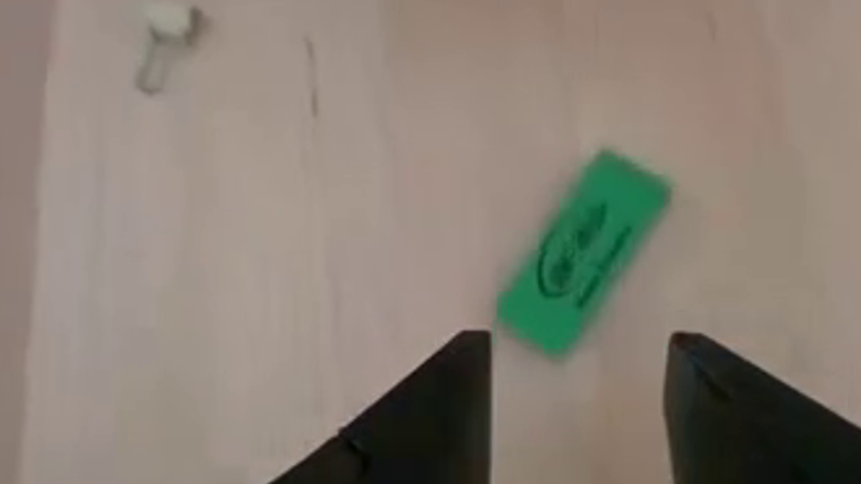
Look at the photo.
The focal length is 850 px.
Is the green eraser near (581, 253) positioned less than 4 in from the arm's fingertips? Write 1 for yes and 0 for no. 1
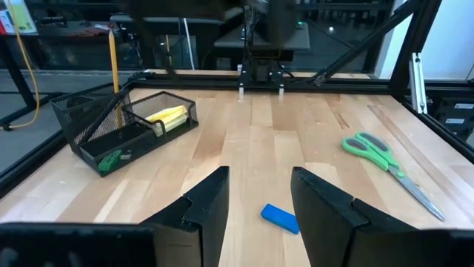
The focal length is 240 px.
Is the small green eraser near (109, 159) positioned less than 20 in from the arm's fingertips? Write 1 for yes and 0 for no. 1
